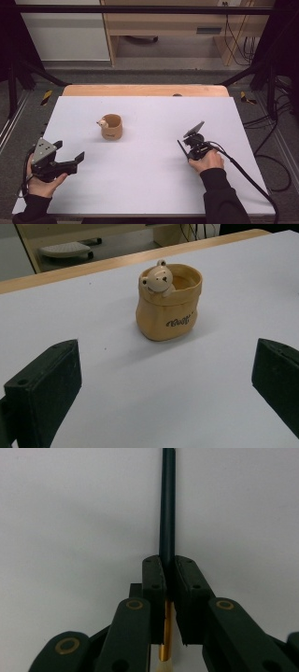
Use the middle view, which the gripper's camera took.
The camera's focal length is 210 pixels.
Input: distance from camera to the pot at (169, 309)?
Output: approx. 243 millimetres
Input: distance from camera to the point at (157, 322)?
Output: approx. 255 millimetres
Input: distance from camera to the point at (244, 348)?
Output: approx. 273 millimetres
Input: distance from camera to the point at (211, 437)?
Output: approx. 192 millimetres
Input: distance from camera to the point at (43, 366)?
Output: approx. 69 millimetres
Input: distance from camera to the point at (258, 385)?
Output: approx. 95 millimetres
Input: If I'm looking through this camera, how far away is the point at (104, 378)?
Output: approx. 239 millimetres
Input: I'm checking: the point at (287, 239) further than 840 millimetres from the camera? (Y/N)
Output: N
